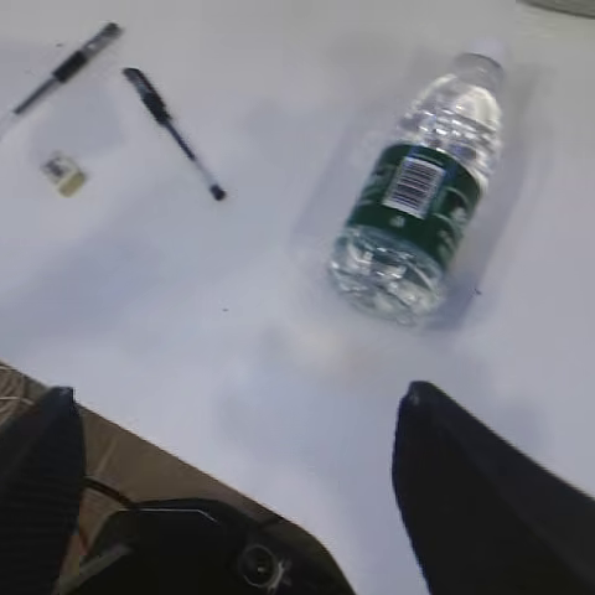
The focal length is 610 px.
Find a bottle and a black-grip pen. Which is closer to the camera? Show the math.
Bottle: pixel (396, 247), depth ≈ 31.2 cm
Black-grip pen: pixel (71, 67), depth ≈ 51.7 cm
Comparison: 31.2 < 51.7
Closer to the camera: bottle
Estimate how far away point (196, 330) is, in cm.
39.1
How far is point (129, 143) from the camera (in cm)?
47.2
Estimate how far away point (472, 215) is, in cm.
33.5
